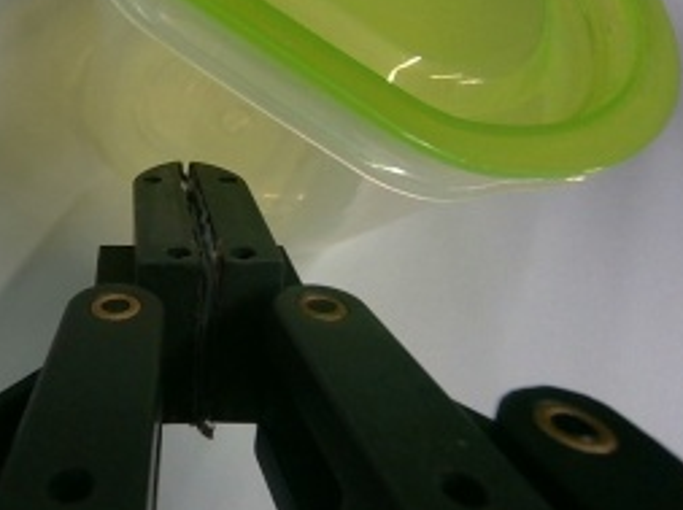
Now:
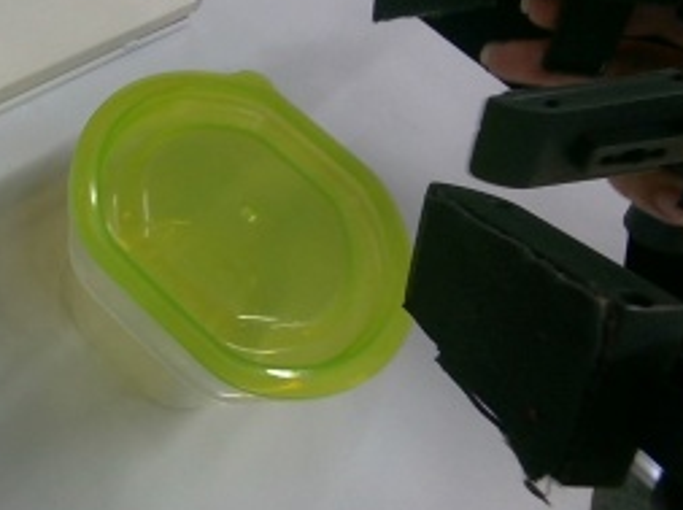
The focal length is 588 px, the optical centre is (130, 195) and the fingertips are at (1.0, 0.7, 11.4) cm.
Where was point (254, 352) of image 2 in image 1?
[464, 115]
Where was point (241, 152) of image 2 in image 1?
out of view
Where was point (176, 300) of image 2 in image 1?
[319, 33]
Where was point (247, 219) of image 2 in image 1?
out of view
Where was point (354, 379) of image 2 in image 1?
[640, 137]
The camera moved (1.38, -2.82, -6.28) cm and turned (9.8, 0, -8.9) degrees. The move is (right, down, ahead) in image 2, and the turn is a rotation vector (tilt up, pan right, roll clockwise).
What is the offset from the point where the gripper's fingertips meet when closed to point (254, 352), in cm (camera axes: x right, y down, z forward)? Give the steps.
In image 1: (464, 115)
Lens distortion: small
With the camera's turn undone = (464, 115) rotated by (-9.8, 0, 8.9) degrees = (464, 268)
Parallax in x = 464 - 254 = 210 px
Pixels from centre = 464 - 130 = 334 px
Depth = (focal length × move right - pixels from centre × move ahead) / parallax = (588 × 1.38 - 334 × (-6.28)) / 210 = (811.44 - (-2097.52)) / 210 = 2908.96 / 210 = 13.9 cm
Right of the camera = (x - centre x) × depth / focal length = (254 - 130) × 13.9 / 588 = 2.9 cm
Down from the camera = (y - centre y) × depth / focal length = (352 - 195) × 13.9 / 588 = 3.7 cm
From the fingertips = (right, down, depth) - fingertips = (2.9, 3.7, 13.9) - (1.0, 0.7, 11.4) = (1.9, 3.0, 2.5) cm
Would the fingertips close on that exact spot? no
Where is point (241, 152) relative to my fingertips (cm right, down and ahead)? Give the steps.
In image 1: out of view, so can't triangulate
Estimated depth ≈ 18.5 cm
Right of the camera = (x - centre x) × depth / focal length = (241 - 130) × 18.5 / 588 = 3.5 cm
Down from the camera = (y - centre y) × depth / focal length = (152 - 195) × 18.5 / 588 = -1.4 cm
From the fingertips = (right, down, depth) - fingertips = (3.5, -1.4, 18.5) - (1.0, 0.7, 11.4) = (2.5, -2.1, 7.1) cm
Would the fingertips close on that exact spot? no
